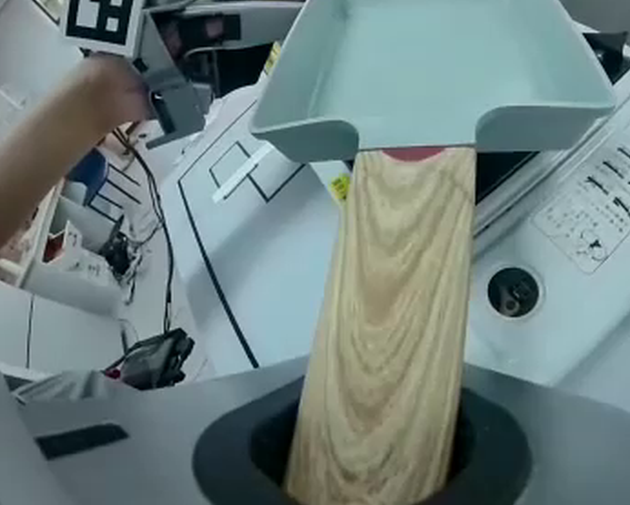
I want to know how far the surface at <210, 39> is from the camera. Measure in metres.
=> About 0.165m
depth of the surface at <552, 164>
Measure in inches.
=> About 4.2in
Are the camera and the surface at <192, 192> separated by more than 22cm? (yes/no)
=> Yes
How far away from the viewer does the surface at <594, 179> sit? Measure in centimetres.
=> About 9.3cm
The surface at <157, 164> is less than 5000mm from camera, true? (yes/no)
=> Yes
